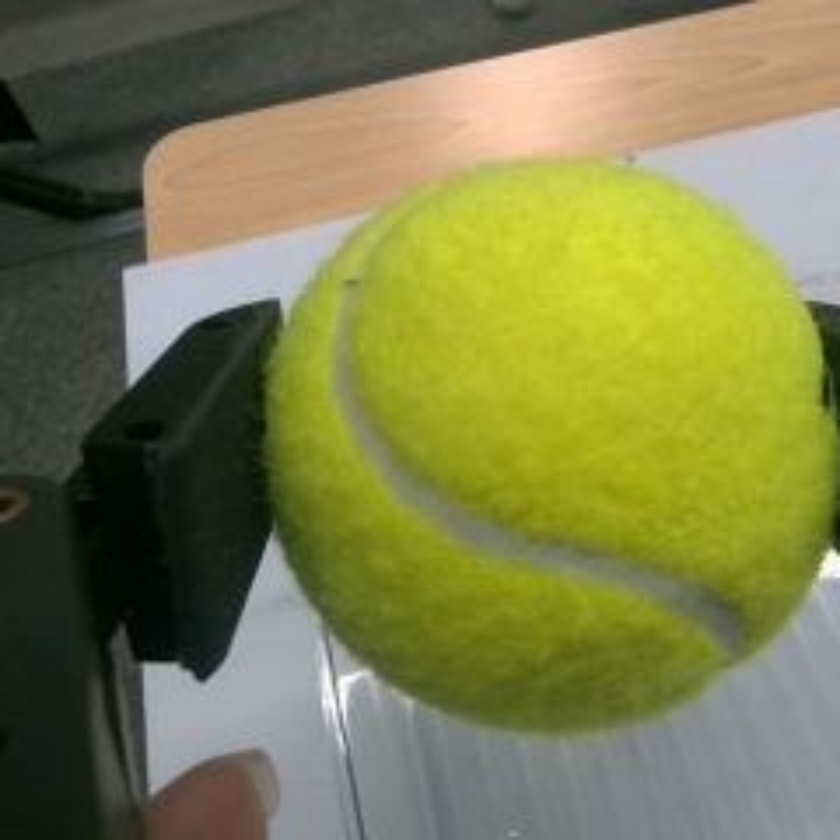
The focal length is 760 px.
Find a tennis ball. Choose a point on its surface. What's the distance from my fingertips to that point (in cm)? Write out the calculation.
Where the fingertips would meet: at (523, 387), depth ≈ 10.8 cm
Tennis ball: at (554, 446), depth ≈ 7.7 cm
Forward = object depth - fingertip depth = 7.7 - 10.8 = -3.1 cm
Right of the fingertips ≈ 0.2 cm
Down from the fingertips ≈ 0.7 cm
Distance = √(forward² + right² + down²) = √((-3.1)² + 0.2² + 0.7²) = 3.2 cm
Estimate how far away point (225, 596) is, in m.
0.087
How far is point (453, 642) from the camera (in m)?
0.082
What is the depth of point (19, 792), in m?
0.048
